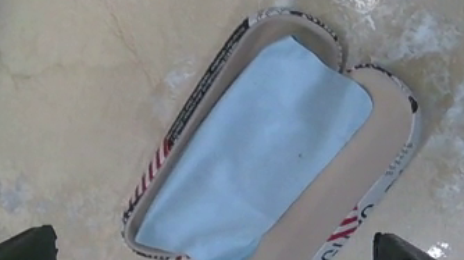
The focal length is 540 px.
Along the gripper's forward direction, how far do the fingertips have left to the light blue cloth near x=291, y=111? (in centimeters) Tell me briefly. About 11.4 centimetres along the axis.
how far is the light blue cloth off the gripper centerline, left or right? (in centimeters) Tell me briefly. Roughly 3.3 centimetres right.
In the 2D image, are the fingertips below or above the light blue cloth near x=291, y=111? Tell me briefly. The fingertips appear below the light blue cloth near x=291, y=111 in the 2D image.
